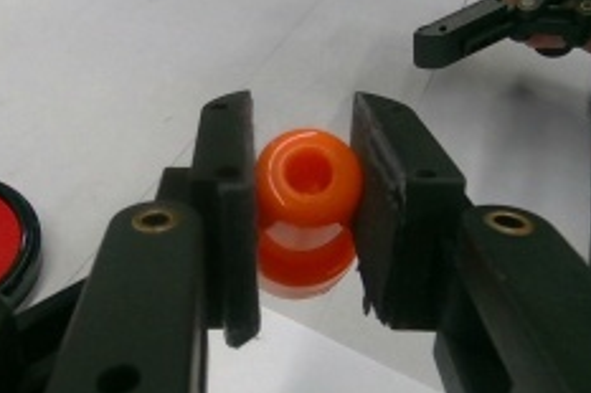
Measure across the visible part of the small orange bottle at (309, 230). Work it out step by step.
True span ≈ 3.2 cm
Edge pixels: (309, 130), (309, 295)
Apparent span = 295 - 130 = 165 px
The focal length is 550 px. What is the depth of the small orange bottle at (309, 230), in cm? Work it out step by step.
Depth = focal length × true span / apparent span = 550 × 3.2 / 165 = 10.7 cm
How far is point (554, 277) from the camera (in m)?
0.066
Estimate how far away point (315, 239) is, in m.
0.105
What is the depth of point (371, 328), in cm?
22.1
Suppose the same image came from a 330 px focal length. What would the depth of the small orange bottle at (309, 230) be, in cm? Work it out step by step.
Depth = focal length × true span / apparent span = 330 × 3.2 / 165 = 6.4 cm
